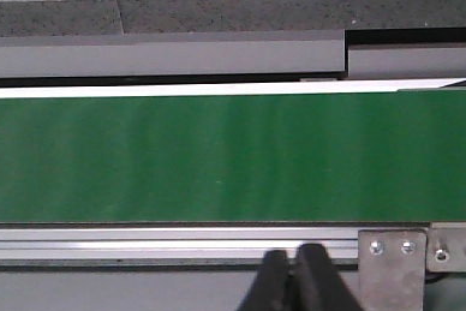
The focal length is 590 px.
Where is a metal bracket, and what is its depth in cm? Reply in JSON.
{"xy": [390, 255], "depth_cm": 29.6}
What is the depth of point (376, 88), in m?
0.59
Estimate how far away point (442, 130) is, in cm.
36.9
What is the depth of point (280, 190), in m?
0.32
